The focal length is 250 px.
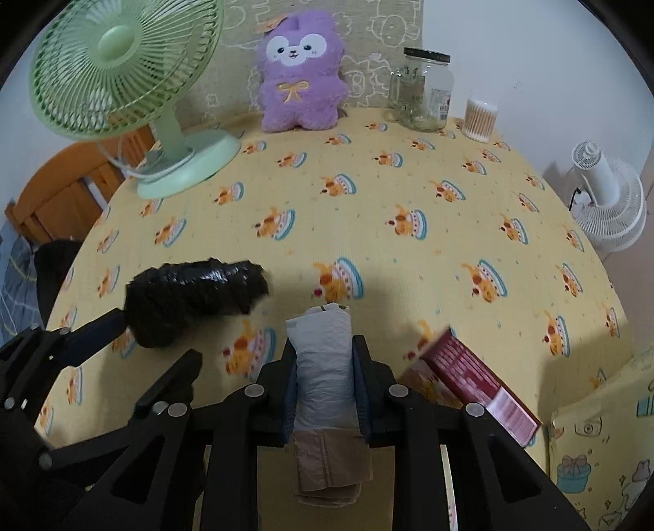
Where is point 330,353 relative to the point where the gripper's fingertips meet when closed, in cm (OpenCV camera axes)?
(0.1, -0.5, -2.4)

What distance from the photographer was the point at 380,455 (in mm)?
112

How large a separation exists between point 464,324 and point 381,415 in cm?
11.5

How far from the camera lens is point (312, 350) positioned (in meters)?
0.11

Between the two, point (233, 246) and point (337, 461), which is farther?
point (233, 246)

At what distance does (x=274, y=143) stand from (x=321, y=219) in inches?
7.39

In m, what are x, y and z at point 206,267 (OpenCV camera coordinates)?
(-0.068, -0.007, 0.134)

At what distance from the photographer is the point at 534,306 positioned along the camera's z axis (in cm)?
15.3

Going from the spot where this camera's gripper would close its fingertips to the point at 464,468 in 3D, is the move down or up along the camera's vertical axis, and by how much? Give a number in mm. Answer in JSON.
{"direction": "down", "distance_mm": 18}

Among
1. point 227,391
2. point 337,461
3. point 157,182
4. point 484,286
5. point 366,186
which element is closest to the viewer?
point 337,461

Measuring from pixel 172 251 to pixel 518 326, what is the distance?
30.3cm

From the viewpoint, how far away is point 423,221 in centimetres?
20.9

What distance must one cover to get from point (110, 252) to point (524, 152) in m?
0.84

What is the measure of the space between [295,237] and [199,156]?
0.21 meters

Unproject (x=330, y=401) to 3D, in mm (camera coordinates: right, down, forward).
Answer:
(2, 51, 97)

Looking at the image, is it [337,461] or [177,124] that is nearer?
[337,461]

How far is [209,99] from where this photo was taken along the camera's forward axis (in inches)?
14.17

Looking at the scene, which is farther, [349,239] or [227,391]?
[349,239]

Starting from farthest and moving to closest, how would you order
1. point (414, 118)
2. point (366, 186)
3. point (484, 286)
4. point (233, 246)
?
point (414, 118) > point (366, 186) > point (233, 246) > point (484, 286)

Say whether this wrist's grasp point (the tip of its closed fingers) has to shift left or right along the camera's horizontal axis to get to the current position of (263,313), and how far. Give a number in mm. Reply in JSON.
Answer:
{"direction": "left", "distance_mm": 43}

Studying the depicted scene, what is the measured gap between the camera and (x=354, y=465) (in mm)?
83

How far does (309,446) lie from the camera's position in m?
0.09

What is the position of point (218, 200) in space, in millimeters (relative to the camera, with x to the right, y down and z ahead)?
(-116, -87, 247)

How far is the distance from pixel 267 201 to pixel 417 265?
0.504 ft

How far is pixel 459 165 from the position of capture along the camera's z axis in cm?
26.9

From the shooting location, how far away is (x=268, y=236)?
0.685 ft

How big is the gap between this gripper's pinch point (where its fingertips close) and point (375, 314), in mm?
48
